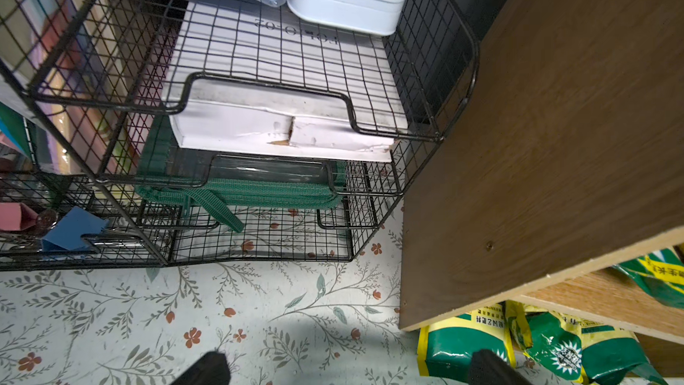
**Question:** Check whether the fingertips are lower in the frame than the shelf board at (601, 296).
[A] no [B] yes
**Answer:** [B] yes

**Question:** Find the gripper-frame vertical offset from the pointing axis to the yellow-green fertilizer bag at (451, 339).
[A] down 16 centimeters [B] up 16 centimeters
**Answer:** [A] down 16 centimeters

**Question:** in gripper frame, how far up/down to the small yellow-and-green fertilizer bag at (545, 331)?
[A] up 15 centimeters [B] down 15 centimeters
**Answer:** [B] down 15 centimeters

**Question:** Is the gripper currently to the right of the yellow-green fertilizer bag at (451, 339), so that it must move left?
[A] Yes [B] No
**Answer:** [B] No

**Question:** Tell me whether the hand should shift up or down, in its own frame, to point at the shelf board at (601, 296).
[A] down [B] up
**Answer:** [A] down

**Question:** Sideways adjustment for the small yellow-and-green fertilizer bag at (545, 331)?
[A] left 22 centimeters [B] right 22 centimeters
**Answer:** [B] right 22 centimeters

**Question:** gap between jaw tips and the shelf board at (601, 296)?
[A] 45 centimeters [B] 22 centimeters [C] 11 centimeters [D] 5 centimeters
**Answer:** [B] 22 centimeters

